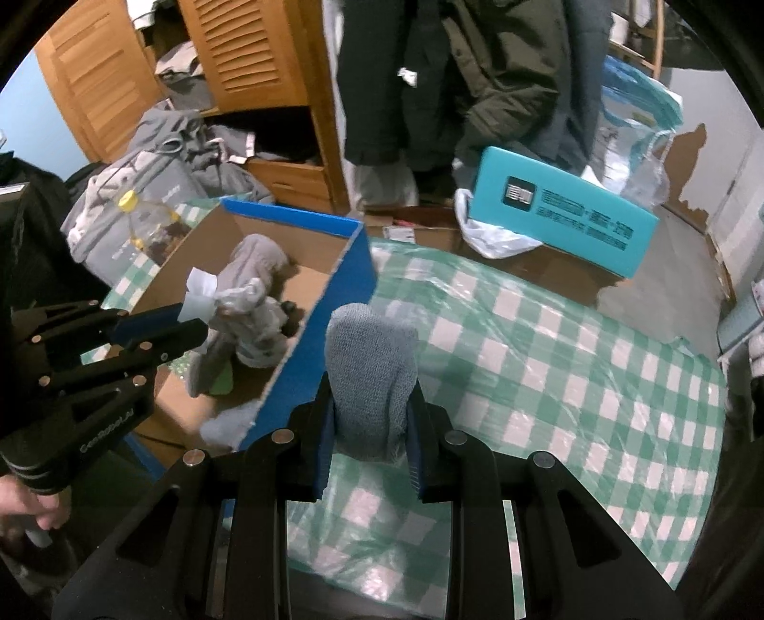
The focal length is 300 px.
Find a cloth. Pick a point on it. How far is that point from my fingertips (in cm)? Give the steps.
Where the fingertips would meet: at (372, 389), depth ≈ 12.9 cm
Cloth: at (370, 349), depth ≈ 10.4 cm
Forward = object depth − fingertip depth = 10.4 − 12.9 = -2.5 cm
Right of the fingertips ≈ -0.1 cm
Down from the fingertips ≈ -2.2 cm
Total distance = √(forward² + right² + down²) = √((-2.5)² + (-0.1)² + (-2.2)²) = 3.3 cm
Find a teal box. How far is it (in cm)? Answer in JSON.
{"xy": [529, 197], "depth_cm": 40.1}
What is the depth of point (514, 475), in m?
0.064
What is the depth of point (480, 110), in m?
0.362
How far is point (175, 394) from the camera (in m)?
0.322
